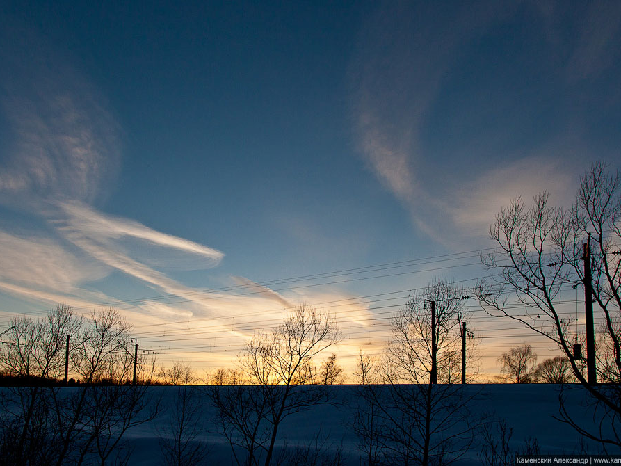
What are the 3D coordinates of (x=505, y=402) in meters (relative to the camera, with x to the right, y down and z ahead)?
(12.75, 11.05, 30.49)

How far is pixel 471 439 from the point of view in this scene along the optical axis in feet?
90.3

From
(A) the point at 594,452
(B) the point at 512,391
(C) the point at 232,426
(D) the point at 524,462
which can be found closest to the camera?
(D) the point at 524,462

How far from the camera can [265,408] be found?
3579 cm

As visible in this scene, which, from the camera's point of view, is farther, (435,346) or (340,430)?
(340,430)

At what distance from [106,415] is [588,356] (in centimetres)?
2444

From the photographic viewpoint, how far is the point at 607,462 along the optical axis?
15680mm

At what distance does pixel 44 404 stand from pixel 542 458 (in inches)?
908

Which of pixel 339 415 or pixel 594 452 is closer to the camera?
pixel 594 452

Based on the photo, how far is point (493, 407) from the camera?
30.4 m

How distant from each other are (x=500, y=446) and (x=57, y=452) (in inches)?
954

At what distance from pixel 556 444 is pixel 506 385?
6.09 meters

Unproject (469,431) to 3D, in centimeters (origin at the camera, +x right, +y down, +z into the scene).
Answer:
(981, 1225, 2877)

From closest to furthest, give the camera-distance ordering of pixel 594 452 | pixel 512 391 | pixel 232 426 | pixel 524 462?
pixel 524 462, pixel 594 452, pixel 512 391, pixel 232 426

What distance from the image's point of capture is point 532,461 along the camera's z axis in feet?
64.3

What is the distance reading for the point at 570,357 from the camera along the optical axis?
1086 cm

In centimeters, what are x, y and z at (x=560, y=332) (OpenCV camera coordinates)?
(600, 238, 1126)

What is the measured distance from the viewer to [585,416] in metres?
27.2

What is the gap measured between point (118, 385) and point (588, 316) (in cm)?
2503

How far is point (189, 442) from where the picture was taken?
108ft

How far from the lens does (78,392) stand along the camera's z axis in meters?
31.5

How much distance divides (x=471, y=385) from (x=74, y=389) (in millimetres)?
40904

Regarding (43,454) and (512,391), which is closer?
(43,454)
